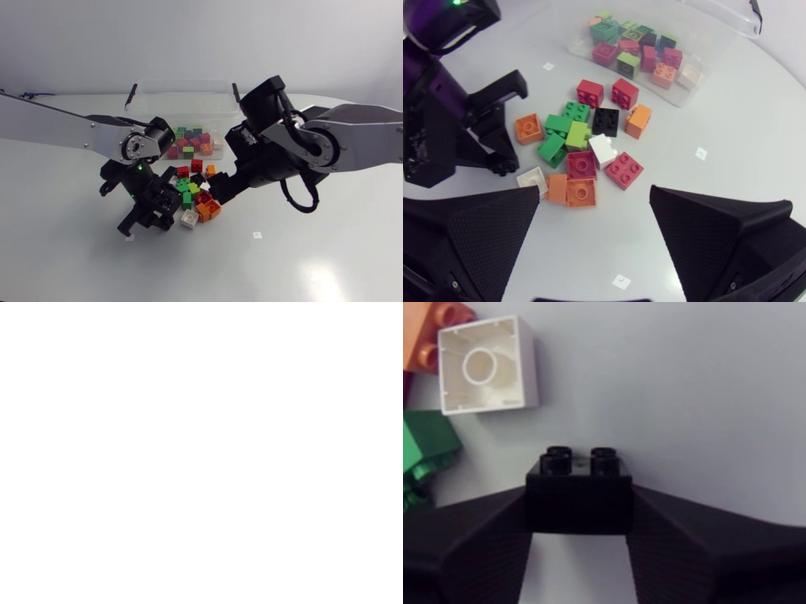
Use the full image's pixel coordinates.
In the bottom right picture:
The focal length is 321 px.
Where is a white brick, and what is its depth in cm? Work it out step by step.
Position in the image: (487, 366)
Edge pixels: (481, 320), (491, 410)
Size in pixels = √((491 - 481)² + (410 - 320)²) = 91 px
True size ≈ 3.2 cm
Depth = focal length · true size / size in pixels = 321 · 3.2 / 91 = 11.3 cm
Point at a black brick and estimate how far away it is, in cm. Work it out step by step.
Position in the image: (580, 490)
Edge pixels: (525, 490), (632, 490)
Size in pixels = 632 - 525 = 107 px
True size ≈ 3.3 cm
Depth = focal length · true size / size in pixels = 321 · 3.3 / 107 = 9.9 cm
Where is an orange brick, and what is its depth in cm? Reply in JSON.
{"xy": [407, 311], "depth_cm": 10.0}
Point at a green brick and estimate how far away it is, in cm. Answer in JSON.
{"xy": [407, 452], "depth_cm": 10.0}
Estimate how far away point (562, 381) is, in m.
0.12
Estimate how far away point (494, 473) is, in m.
0.13
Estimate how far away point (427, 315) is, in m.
0.10
